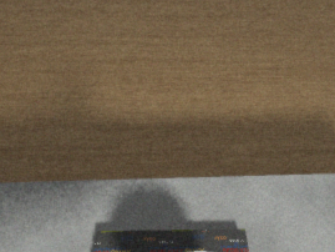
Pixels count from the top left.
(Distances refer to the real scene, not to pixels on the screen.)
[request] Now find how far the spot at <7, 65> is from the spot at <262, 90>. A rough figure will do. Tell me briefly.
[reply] roughly 1.5 m
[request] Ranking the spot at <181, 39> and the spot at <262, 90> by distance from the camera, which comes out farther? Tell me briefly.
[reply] the spot at <181, 39>
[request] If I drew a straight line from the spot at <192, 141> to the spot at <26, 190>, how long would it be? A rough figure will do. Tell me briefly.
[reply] I'd say 1.3 m.
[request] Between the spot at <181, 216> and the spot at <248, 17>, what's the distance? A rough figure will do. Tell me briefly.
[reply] roughly 2.6 m
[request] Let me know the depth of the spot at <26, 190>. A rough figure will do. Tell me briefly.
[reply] The depth is 0.4 m.
